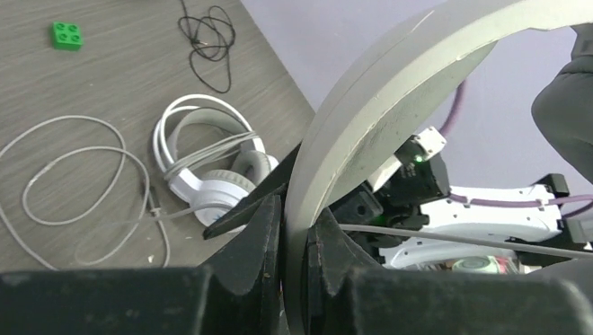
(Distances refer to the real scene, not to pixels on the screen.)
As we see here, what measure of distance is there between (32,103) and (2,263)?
0.649ft

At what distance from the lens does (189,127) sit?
2.116ft

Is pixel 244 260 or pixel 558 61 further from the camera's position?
pixel 558 61

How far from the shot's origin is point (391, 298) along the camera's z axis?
32 mm

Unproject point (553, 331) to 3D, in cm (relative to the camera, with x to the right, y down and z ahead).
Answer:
(2.0, 1.3, 3.1)

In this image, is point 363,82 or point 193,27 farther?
point 193,27

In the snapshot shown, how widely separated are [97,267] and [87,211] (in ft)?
0.233

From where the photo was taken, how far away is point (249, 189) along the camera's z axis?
0.561 m

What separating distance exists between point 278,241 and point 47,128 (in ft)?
1.666

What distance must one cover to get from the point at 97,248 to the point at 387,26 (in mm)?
642

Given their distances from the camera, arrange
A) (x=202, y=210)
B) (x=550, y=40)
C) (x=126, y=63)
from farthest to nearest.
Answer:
(x=550, y=40), (x=126, y=63), (x=202, y=210)

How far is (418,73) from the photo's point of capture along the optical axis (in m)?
0.096

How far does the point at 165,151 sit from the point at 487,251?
47.0 cm

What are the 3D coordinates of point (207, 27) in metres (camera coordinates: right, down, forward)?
(-0.174, -0.275, 0.752)

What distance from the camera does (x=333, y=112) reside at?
0.347 ft

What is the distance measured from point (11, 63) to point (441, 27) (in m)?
0.565

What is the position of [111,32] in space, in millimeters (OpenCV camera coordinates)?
(-289, -211, 598)

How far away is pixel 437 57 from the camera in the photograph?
9.4 centimetres

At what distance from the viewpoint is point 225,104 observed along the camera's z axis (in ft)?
2.193

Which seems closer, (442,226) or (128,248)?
(442,226)

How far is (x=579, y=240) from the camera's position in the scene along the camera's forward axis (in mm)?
463

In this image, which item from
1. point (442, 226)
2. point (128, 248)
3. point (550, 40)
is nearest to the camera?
point (442, 226)

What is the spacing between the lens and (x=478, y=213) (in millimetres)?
460
